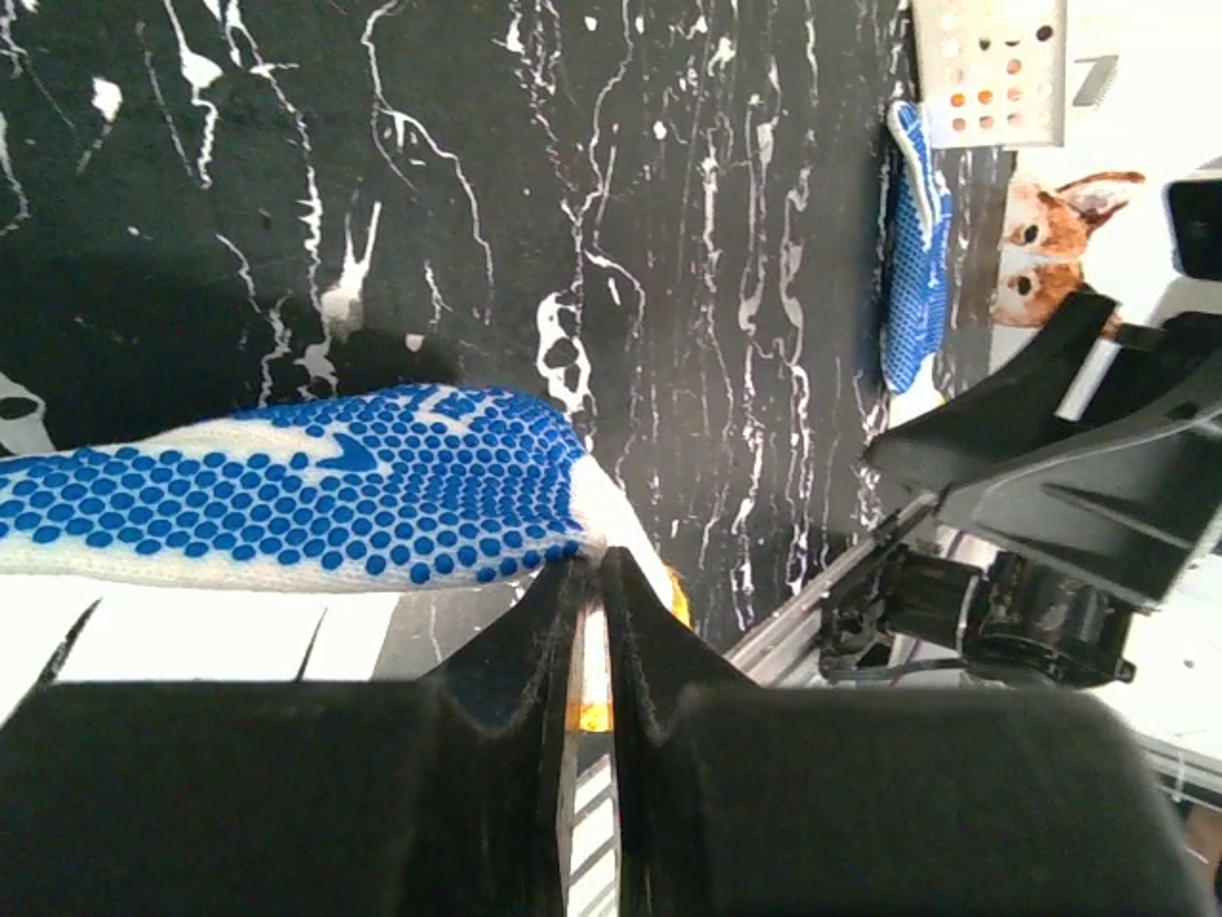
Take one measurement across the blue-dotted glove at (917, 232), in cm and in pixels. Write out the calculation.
Real size ≈ 16.4 cm
Opposite edges: (914, 379), (921, 116)
Size in the image = √((921 - 914)² + (379 - 116)²) = 263 px
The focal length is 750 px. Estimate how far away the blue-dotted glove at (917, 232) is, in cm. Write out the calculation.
Depth = focal length × real size / size in the image = 750 × 16.4 / 263 = 46.8 cm
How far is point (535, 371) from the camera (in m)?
0.258
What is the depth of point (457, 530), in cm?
13.3
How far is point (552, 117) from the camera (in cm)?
24.3
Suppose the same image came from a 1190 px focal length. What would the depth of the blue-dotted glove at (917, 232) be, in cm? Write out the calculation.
Depth = focal length × real size / size in the image = 1190 × 16.4 / 263 = 74.2 cm
